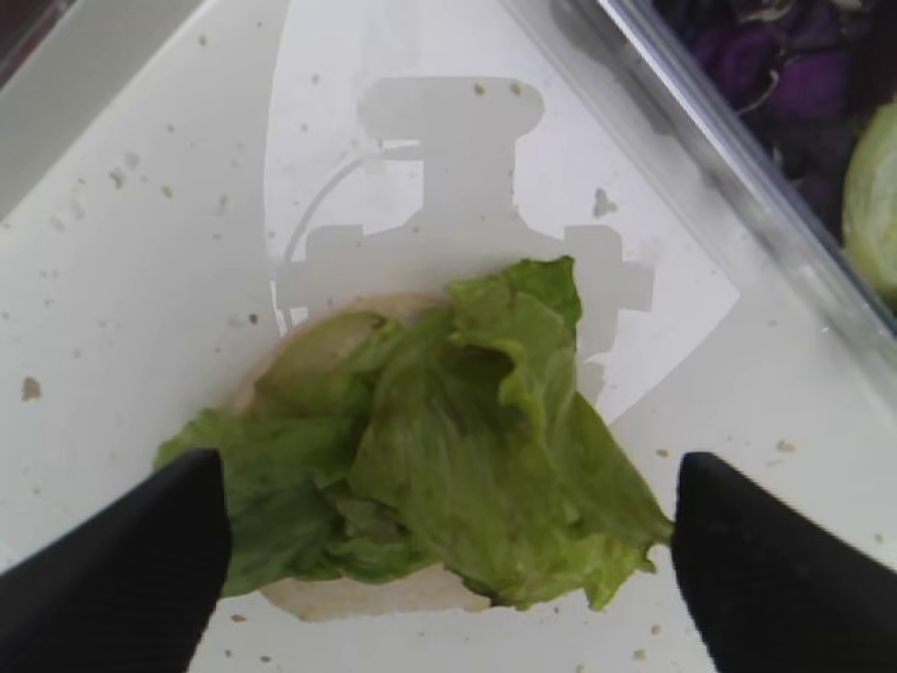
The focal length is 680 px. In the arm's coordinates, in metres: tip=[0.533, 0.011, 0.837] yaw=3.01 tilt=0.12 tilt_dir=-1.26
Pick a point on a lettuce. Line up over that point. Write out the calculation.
Lettuce: at (449, 436)
Where the gripper would land: (455, 456)
Error right in the picture ≈ -0.002 m
Error up in the picture ≈ 0.004 m
Picture right, in the arm's axes = (cos(yaw), sin(yaw)) = (cos(3.01), sin(3.01)) = (-0.991, 0.131)
Picture up, in the arm's axes = (-sin(yaw), cos(yaw)) = (-0.131, -0.991)
Move = error right × picture right + error up × picture up = -0.002 × (-0.991, 0.131) + 0.004 × (-0.131, -0.991) = (0.001, -0.004) m
Goal = tip + move = (0.533, 0.011) + (0.001, -0.004) = (0.534, 0.007) m
Distance to move = √(0.001² + (-0.004)²) = 0.004 m
Lined up before the move (within 0.02 m)? 0.004 < 0.02, so yes
